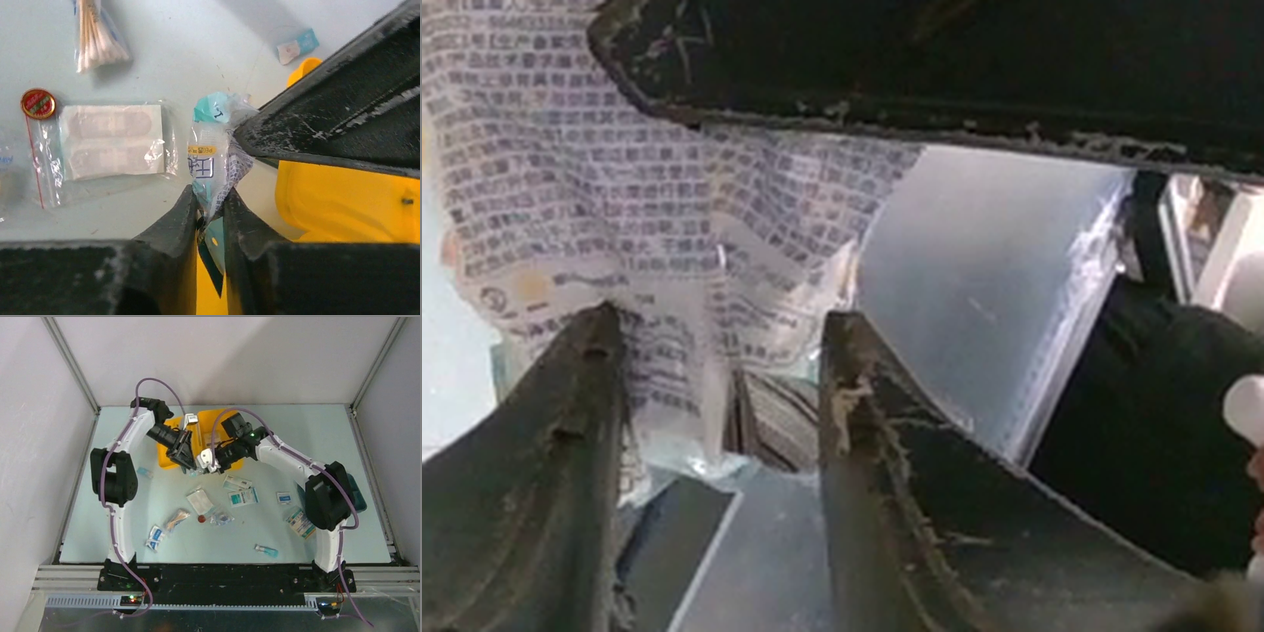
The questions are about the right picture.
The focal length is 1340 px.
Which is nearest the camera out of the spot at 649,180 and the spot at 1095,571?
Answer:
The spot at 1095,571
Who's farther from the camera here, the spot at 919,56 or the spot at 952,466?
Answer:
The spot at 919,56
Depth estimate for the spot at 754,126, please. Round it.
Answer:
0.15 m
Measure the spot at 919,56 to the spot at 952,466, straight line. Round it.
Answer:
0.06 m
Is the distance from the camera to the spot at 789,116 smaller than the distance from the camera to the spot at 964,388?
Answer:
Yes
what's the real distance the spot at 1095,571 to the spot at 649,180
Round it.
Answer:
0.09 m
What's the length of the vector from the spot at 964,388 to the spot at 789,116? Round it.
Answer:
0.65 m
